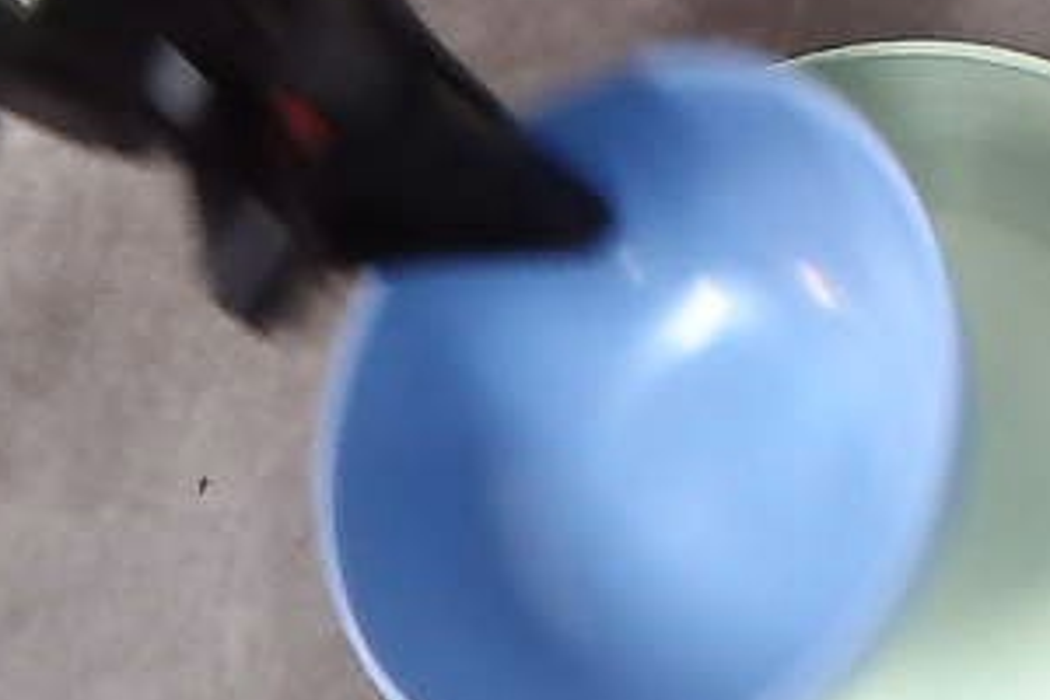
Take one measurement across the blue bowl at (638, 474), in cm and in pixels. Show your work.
Physical size ≈ 13.8 cm
Edges: (390, 696), (904, 181)
Apparent size = √((904 - 390)² + (696 - 181)²) = 728 px
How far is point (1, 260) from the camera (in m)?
0.520
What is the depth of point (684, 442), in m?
0.346
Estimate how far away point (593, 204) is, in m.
0.314
